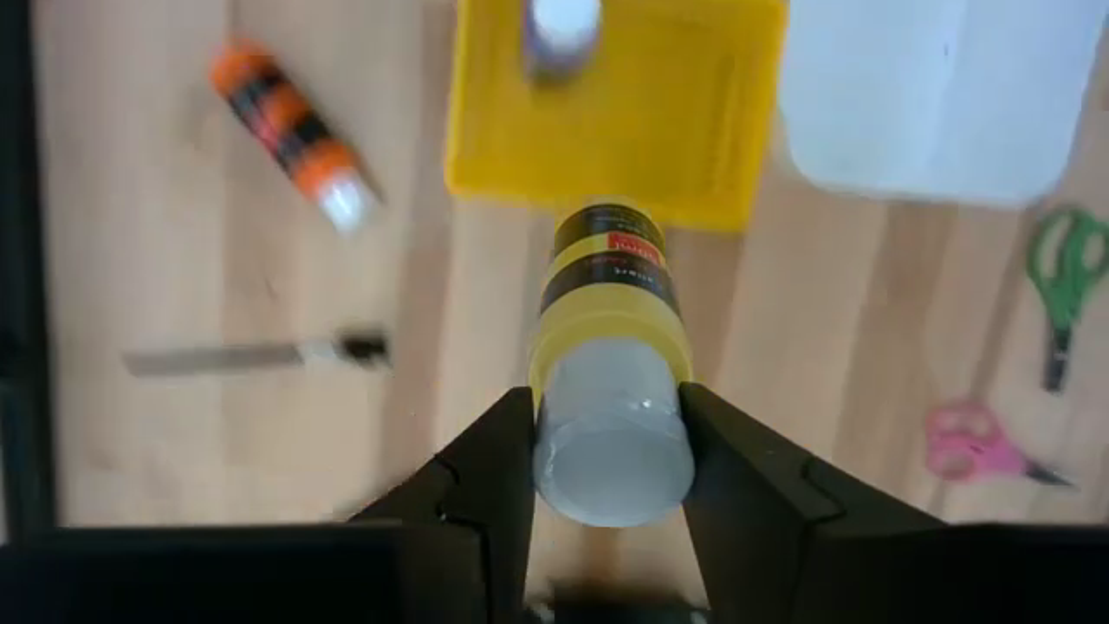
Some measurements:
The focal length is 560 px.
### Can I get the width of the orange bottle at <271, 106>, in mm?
30 mm

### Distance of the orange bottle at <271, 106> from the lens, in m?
0.278 m

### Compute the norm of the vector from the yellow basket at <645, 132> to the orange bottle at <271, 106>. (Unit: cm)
19.9 cm

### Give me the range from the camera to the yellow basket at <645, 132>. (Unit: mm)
324 mm

